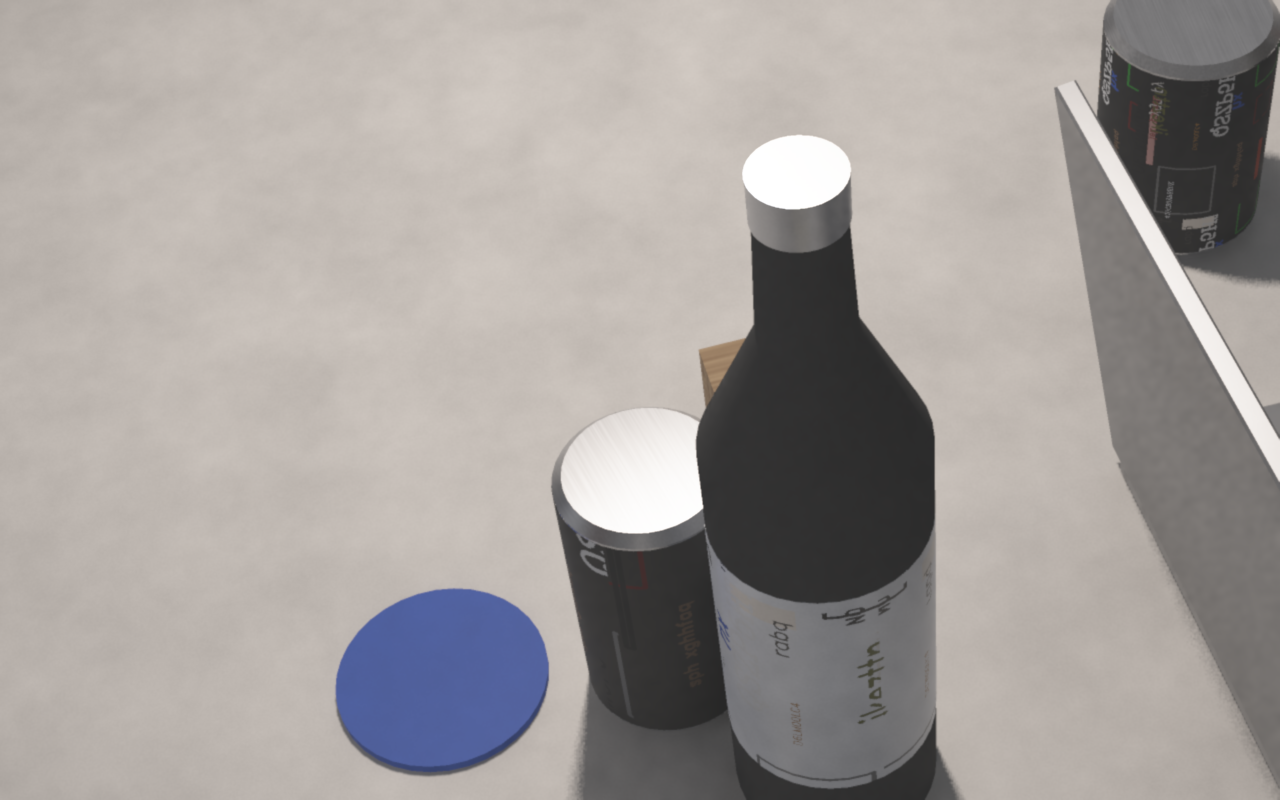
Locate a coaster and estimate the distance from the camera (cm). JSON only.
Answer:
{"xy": [442, 680], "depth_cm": 88.3}

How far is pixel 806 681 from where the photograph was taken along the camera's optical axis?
74.3 cm

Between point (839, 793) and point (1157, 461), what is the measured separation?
0.17 meters

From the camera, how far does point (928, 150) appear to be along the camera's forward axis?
1066 millimetres

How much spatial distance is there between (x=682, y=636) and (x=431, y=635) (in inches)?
5.20

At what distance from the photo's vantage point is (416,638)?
898mm

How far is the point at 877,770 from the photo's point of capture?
787 millimetres

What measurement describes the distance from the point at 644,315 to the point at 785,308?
0.37m

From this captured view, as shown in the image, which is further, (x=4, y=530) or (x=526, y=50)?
(x=526, y=50)

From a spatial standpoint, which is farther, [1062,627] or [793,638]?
[1062,627]

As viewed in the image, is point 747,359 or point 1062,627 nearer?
point 747,359

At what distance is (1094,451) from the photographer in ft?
3.06

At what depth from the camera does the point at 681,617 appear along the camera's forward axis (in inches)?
31.65

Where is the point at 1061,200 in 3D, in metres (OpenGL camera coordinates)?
(0.196, 0.093, -1.034)

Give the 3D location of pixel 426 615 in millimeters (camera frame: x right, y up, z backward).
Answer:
(-87, -88, -905)

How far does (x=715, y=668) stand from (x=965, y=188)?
316mm

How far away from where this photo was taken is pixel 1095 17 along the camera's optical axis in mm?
1118

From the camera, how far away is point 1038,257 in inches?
39.80

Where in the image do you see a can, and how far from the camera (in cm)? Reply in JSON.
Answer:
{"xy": [1191, 109], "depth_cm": 93.4}
